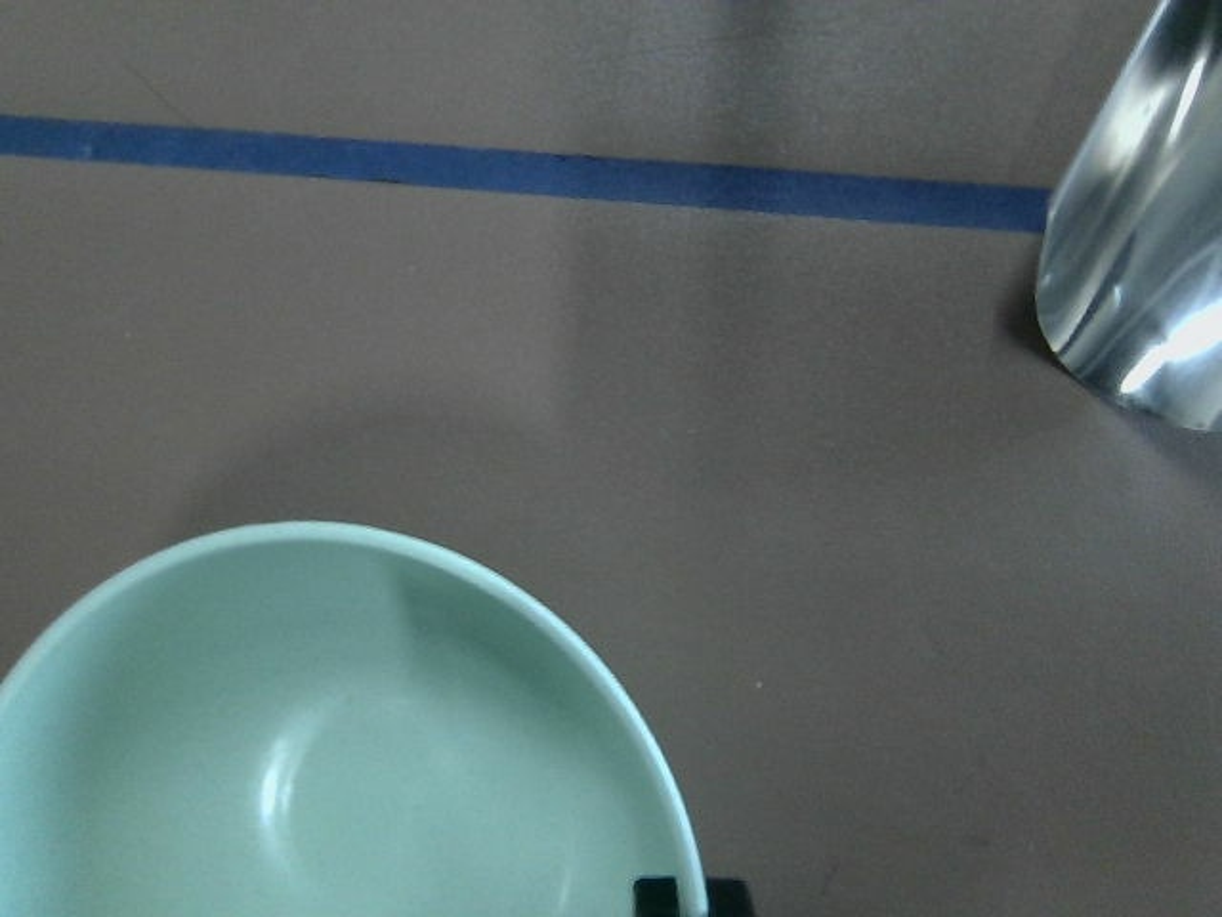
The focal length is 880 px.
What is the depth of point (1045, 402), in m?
0.195
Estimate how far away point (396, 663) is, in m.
0.192
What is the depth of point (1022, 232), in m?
0.196
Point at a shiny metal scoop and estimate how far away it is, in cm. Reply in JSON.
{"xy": [1131, 262], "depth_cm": 18.1}
